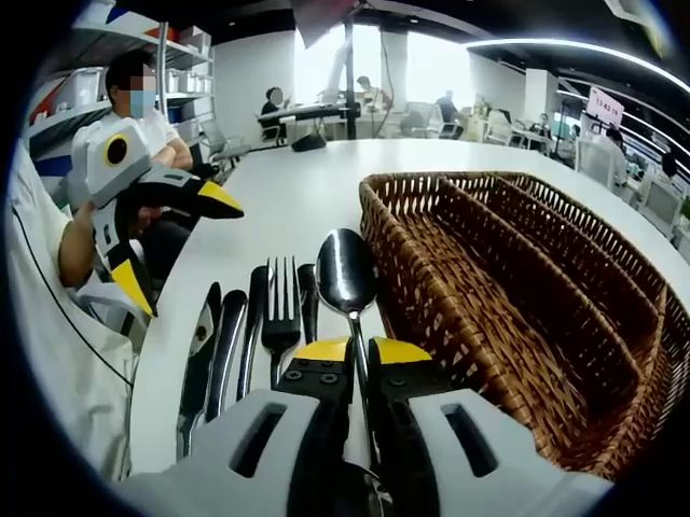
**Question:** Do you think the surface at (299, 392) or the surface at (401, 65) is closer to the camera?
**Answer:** The surface at (299, 392)

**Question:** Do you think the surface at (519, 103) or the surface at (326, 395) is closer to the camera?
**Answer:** The surface at (326, 395)

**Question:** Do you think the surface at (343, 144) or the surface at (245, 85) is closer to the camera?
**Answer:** The surface at (343, 144)

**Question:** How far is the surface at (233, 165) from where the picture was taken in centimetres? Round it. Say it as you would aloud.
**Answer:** Two hundred fifty-five centimetres

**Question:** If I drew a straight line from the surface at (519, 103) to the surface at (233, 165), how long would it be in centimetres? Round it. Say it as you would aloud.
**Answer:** Five hundred forty-six centimetres

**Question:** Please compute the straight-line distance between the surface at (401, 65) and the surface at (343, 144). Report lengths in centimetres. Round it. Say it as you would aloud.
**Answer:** Three hundred sixty-nine centimetres

